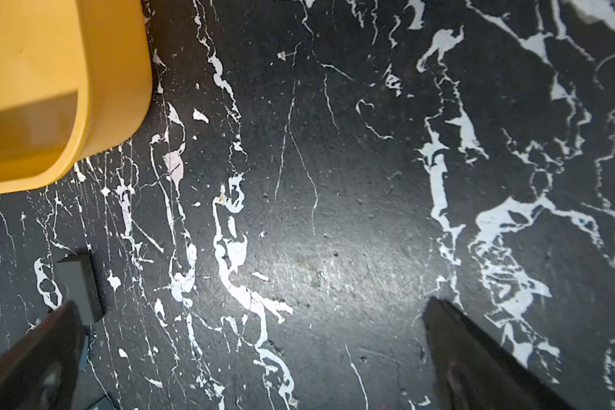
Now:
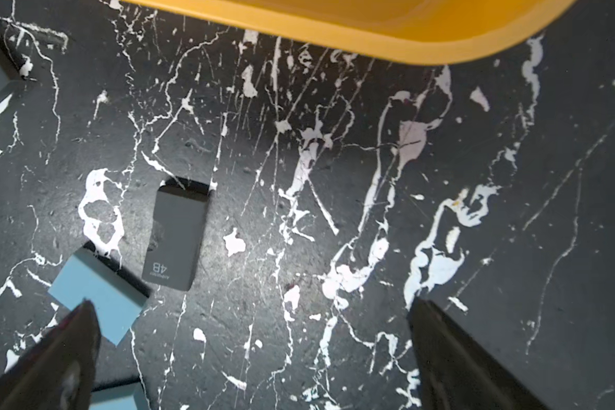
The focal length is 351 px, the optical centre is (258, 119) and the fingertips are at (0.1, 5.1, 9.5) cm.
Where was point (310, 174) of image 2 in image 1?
[132, 216]
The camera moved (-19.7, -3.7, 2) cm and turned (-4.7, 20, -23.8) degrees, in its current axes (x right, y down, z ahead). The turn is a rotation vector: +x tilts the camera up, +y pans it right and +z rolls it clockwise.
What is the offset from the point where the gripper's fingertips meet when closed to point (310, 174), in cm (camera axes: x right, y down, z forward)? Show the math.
In image 1: (132, 216)
Lens distortion: small
Without the rotation = (132, 216) rotated by (4.7, -20, 23.8) degrees = (-59, 105)
Parallax in x = -59 - 310 = -369 px
Pixels from centre = -59 - 258 = -317 px
Depth = (focal length * move right - pixels from centre * move ahead) / parallax = (351 * (-19.7) - (-317) * 2) / (-369) = (-6914.7 - (-634)) / (-369) = -6280.7 / (-369) = 17.0 cm
Right of the camera: about 2.5 cm
Down from the camera: about 2.5 cm
From the fingertips = (right, down, depth) - fingertips = (2.5, 2.5, 17.0) - (0.1, 5.1, 9.5) = (2.4, -2.6, 7.5) cm
Would the fingertips close on that exact spot? no
